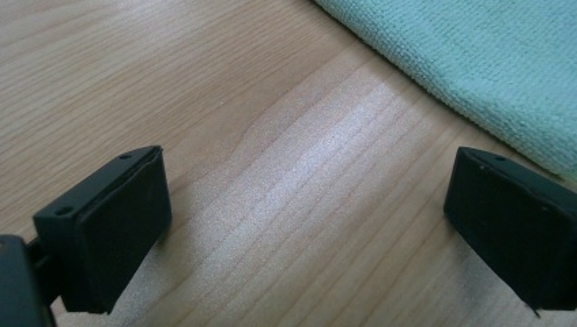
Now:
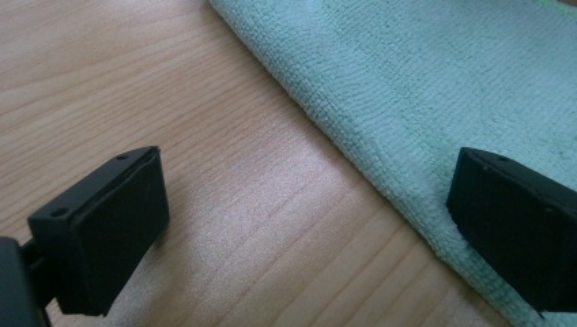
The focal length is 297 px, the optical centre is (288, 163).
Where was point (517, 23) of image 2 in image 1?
out of view
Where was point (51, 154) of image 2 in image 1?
[104, 51]
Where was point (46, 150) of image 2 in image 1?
[100, 49]
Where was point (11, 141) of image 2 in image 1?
[70, 43]
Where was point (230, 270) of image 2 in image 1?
[260, 128]
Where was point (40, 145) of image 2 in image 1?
[94, 45]
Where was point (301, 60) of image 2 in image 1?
out of view
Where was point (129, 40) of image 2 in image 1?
out of view
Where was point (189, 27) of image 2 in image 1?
out of view
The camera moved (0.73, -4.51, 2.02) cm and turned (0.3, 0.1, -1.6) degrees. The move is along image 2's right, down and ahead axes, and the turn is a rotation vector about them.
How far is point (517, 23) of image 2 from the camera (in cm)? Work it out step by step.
Same point in image 1: out of view, so can't triangulate
Depth by eye ~ 12.5 cm
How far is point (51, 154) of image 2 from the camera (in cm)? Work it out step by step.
Same point in image 1: (104, 51)
Lens distortion: small
Corrected for the turn = (104, 51) rotated by (-0.3, -0.1, 1.6) degrees = (107, 48)
Disparity in y = 48 - 154 = -106 px
Pixels from centre = 48 - 163 = -115 px
Depth = (focal length * move down - pixels from centre * move ahead) / disparity = (297 * (-4.51) - (-115) * 2.02) / (-106) = (-1339.47 - (-232.3)) / (-106) = -1107.17 / (-106) = 10.4 cm
